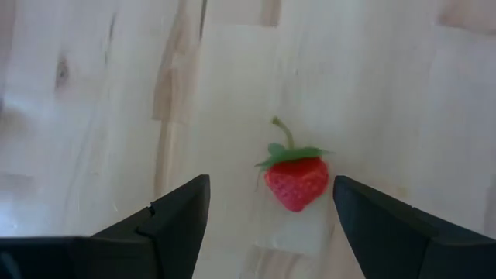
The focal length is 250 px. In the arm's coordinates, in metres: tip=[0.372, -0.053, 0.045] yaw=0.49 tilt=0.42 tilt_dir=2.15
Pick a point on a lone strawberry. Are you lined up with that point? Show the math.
Lone strawberry: at (297, 180)
Where the gripper would land: (271, 183)
Offset right in the image ≈ 0.012 m
Offset up in the image ≈ 0.001 m
Image right, in the arm's axes = (cos(yaw), sin(yaw)) = (cos(0.49), sin(0.49)) = (0.882, 0.471)
Image up, in the arm's axes = (-sin(yaw), cos(yaw)) = (-0.471, 0.882)
Move = offset right × image right + offset up × image up = 0.012 × (0.882, 0.471) + 0.001 × (-0.471, 0.882) = (0.010, 0.007) m
New position = tip + move = (0.372, -0.053) + (0.010, 0.007) = (0.382, -0.046) m
Distance to move = √(0.010² + 0.007²) = 0.012 m
Lined up (within 0.02 m)? 0.012 < 0.02, so yes
